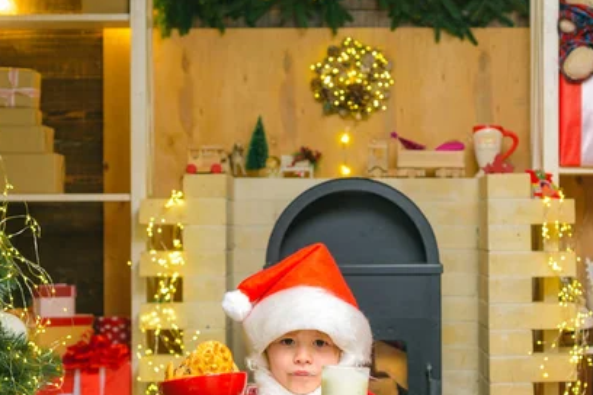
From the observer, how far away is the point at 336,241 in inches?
153

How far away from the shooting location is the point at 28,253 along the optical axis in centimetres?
462

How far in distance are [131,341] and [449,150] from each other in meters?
1.30

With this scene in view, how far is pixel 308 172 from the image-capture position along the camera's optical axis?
13.6ft

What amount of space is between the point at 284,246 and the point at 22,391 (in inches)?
43.5

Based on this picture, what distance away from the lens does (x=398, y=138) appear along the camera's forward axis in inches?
161

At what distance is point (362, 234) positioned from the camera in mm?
3896

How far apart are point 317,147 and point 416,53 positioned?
52 centimetres

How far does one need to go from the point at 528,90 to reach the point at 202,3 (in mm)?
1257

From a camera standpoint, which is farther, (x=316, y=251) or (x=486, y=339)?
(x=486, y=339)

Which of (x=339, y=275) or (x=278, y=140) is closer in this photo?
(x=339, y=275)

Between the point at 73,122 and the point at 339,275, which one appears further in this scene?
the point at 73,122

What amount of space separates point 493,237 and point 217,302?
0.94 metres

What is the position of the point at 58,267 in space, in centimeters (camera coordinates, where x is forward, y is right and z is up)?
(453, -92, -27)

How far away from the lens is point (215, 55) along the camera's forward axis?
442 centimetres

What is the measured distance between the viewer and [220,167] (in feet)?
13.2

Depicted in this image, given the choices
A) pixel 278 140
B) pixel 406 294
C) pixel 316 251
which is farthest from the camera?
pixel 278 140

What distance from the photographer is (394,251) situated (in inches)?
152

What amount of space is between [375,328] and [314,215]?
0.45 m

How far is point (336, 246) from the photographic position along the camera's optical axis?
3.90m

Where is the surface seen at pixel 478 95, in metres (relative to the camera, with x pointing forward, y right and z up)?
(4.40, 0.69, 0.39)

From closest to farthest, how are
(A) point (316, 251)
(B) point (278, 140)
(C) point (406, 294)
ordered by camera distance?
1. (A) point (316, 251)
2. (C) point (406, 294)
3. (B) point (278, 140)

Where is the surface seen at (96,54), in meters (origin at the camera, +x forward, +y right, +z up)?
(4.51, -0.77, 0.55)
